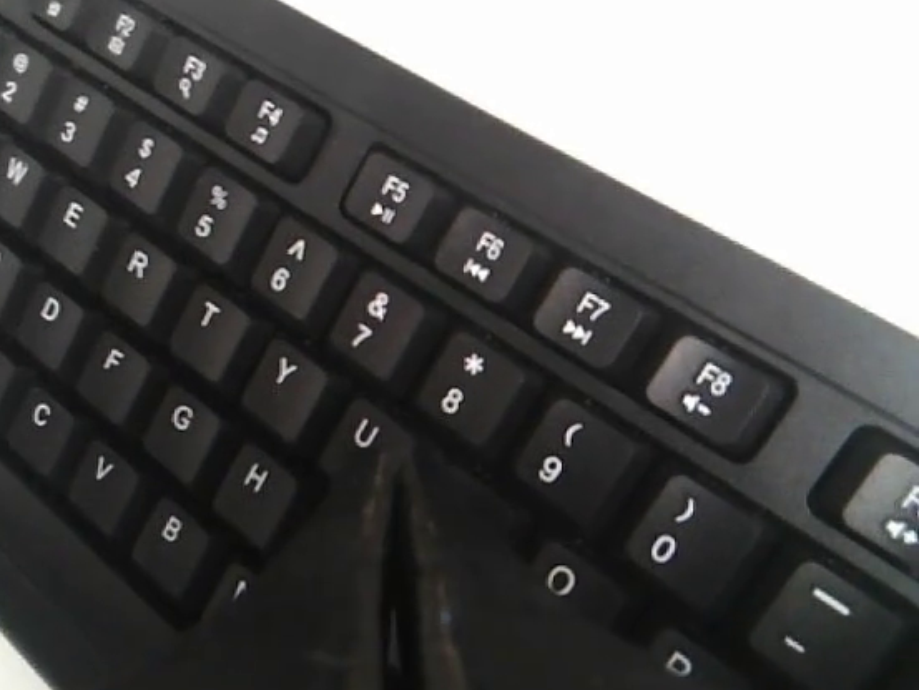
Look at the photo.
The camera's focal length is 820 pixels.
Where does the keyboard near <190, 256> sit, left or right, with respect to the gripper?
left
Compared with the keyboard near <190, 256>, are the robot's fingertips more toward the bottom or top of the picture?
The robot's fingertips are closer to the bottom edge than the keyboard near <190, 256>.
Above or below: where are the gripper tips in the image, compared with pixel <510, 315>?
In the image, the gripper tips are below pixel <510, 315>.
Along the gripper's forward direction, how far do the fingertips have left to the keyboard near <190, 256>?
That'd be 5.1 centimeters.
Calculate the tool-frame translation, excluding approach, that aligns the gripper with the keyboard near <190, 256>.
The gripper should go 3.9 centimeters left and 3.0 centimeters up.
